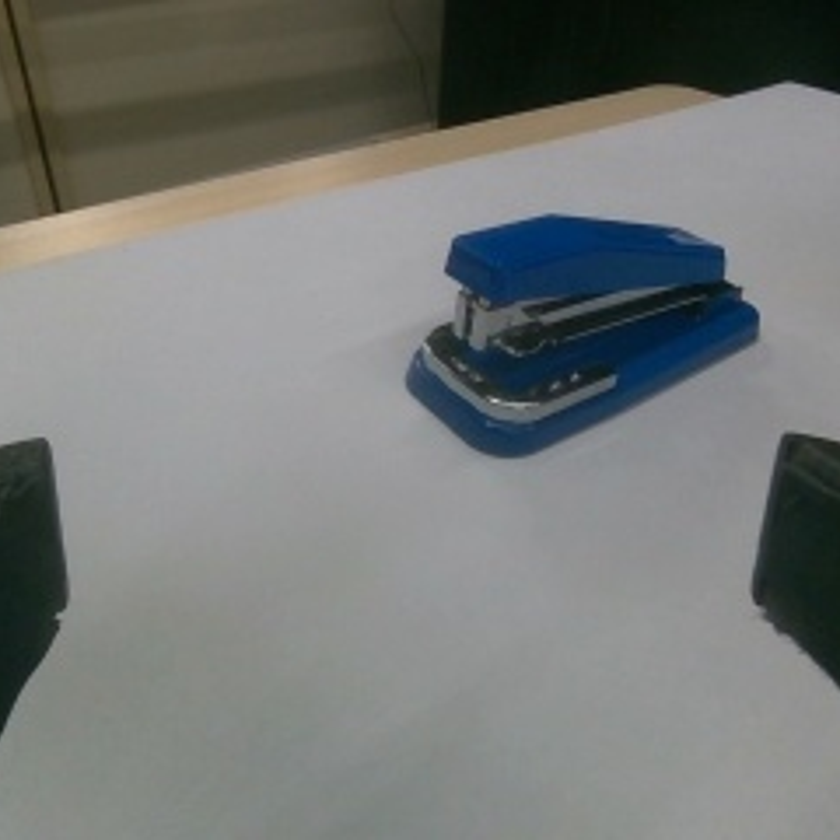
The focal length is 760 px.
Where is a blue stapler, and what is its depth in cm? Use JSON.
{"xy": [603, 309], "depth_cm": 25.3}
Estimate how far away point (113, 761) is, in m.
0.160
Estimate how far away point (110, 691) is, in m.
0.172
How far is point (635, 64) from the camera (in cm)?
105.6
